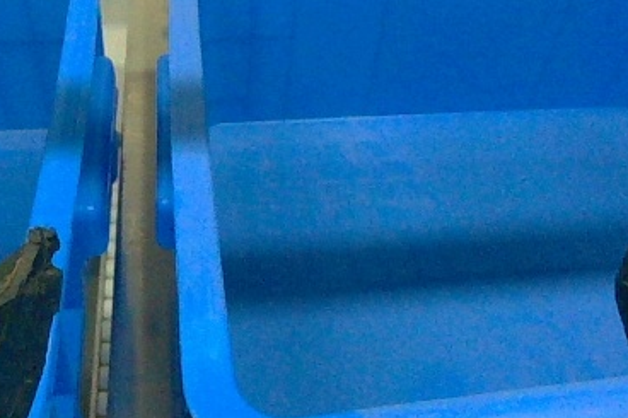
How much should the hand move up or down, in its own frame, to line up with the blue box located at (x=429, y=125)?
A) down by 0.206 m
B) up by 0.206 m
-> A) down by 0.206 m
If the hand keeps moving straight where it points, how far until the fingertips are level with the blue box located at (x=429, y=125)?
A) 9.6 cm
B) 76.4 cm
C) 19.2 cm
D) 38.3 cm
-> D) 38.3 cm
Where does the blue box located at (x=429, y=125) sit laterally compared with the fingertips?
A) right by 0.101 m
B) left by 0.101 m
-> A) right by 0.101 m
